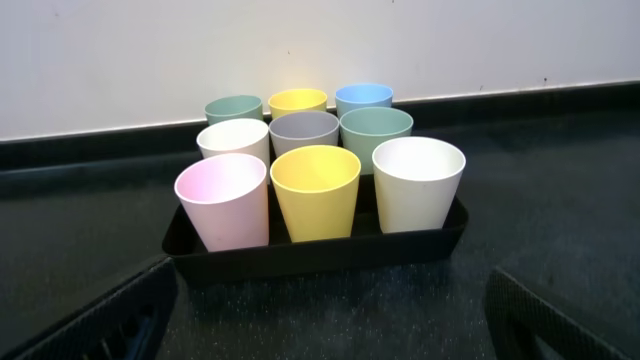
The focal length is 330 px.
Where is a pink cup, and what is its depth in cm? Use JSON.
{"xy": [225, 201], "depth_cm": 23.4}
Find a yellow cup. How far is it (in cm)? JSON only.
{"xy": [317, 193], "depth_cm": 23.2}
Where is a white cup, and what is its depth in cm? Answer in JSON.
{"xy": [419, 182], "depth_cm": 24.3}
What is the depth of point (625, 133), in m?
0.466
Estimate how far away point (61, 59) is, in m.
0.412
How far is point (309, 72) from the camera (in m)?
0.457
